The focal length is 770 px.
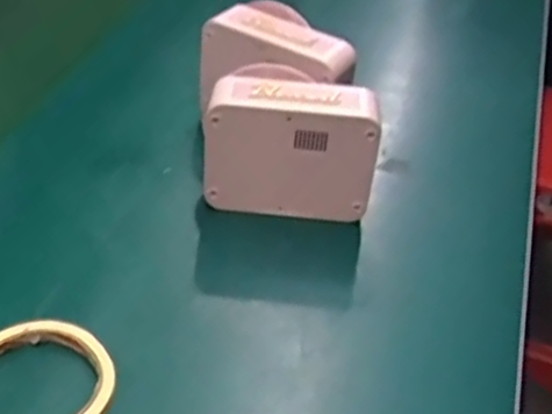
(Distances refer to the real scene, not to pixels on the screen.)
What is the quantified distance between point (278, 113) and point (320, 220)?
0.309 feet

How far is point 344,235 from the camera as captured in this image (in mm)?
599

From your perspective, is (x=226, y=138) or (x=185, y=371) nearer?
(x=185, y=371)

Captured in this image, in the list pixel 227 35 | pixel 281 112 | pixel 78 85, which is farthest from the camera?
pixel 78 85

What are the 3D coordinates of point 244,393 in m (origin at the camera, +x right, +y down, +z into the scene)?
(-0.020, 0.117, 0.477)

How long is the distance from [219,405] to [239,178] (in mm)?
186

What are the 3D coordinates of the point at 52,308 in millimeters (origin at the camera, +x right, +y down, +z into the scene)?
(-155, 70, 524)

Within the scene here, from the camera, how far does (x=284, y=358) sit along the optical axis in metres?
0.492

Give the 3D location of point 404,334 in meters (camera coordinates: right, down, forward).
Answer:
(0.088, 0.087, 0.529)

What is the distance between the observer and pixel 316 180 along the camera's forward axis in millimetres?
581

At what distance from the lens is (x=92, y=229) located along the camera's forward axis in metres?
0.581

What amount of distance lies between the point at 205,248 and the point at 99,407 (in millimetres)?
170

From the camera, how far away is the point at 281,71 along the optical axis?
57.8 cm

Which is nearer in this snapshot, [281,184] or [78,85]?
[281,184]

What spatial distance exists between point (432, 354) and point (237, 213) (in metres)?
0.184

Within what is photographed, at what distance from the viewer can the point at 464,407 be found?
1.636 ft

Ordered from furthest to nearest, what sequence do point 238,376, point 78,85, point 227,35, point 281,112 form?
1. point 78,85
2. point 227,35
3. point 281,112
4. point 238,376

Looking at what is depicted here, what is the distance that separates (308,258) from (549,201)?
663 mm

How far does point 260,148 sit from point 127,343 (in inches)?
6.88

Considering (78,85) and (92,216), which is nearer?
(92,216)

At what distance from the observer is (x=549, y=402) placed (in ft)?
4.297

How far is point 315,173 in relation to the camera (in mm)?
579

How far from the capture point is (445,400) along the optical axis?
493 millimetres
